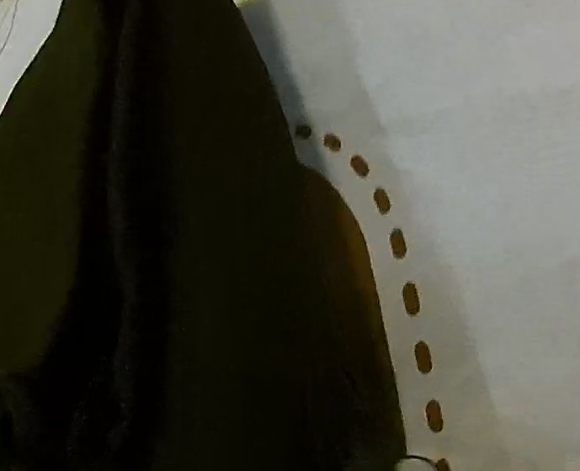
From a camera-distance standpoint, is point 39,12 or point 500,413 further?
point 39,12

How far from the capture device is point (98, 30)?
0.116 metres

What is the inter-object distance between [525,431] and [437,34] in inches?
3.28

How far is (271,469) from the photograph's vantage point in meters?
0.091

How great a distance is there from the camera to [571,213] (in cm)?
8.3

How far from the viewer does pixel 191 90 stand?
11.5 cm

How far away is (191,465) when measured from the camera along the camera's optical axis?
0.092 meters

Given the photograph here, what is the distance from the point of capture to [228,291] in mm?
101

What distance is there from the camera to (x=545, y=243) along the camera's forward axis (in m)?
0.086

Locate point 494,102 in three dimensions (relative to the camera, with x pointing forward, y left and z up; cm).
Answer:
(9.8, -4.3, 2.6)

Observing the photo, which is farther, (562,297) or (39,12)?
(39,12)

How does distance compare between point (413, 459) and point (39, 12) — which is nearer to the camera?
point (413, 459)

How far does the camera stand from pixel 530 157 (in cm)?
9.1

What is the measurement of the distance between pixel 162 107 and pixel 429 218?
2.49 inches

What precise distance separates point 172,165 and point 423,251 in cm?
5.6

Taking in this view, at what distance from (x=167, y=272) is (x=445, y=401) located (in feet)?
0.201

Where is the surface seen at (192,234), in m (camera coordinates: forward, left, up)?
(0.104, 0.020, 0.000)
